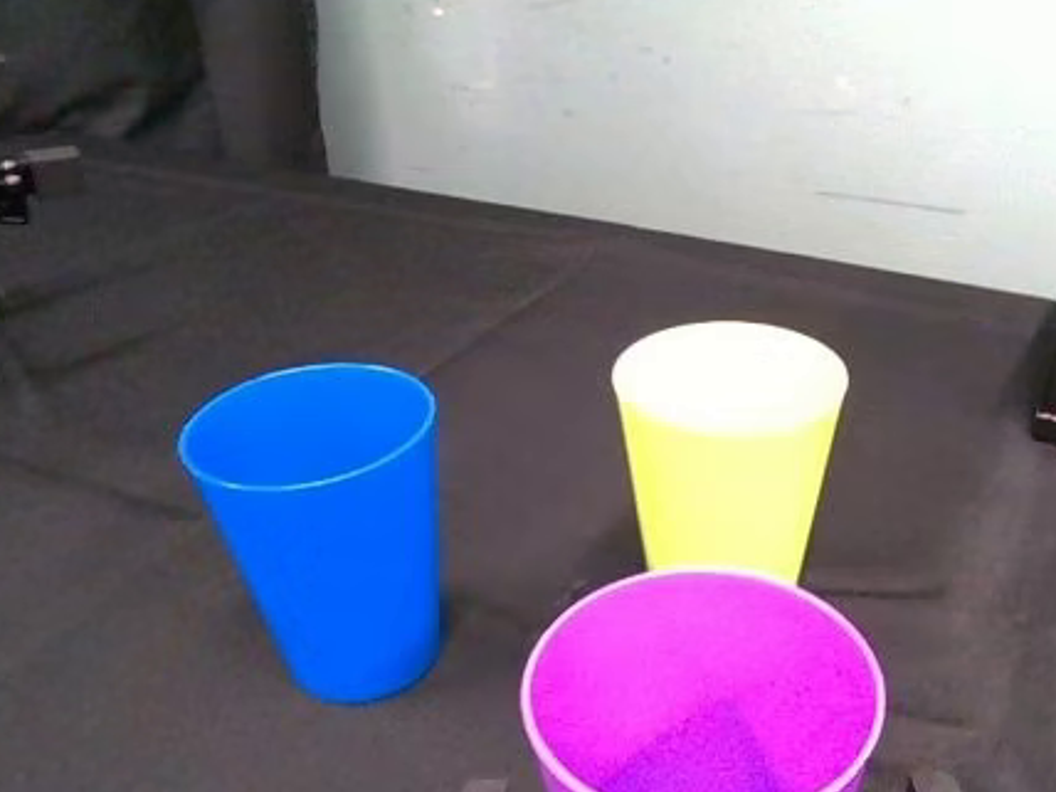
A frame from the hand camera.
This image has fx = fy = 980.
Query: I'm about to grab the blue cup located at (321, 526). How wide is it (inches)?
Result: I'd put it at 2.1 inches.
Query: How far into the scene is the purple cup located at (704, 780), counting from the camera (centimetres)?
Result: I'd say 22.1 centimetres.
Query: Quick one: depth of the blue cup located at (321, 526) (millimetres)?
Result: That's 233 millimetres.
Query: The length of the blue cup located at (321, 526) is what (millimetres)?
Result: I'd say 94 millimetres.
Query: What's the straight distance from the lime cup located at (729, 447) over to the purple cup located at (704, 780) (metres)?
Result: 0.080 metres or so.
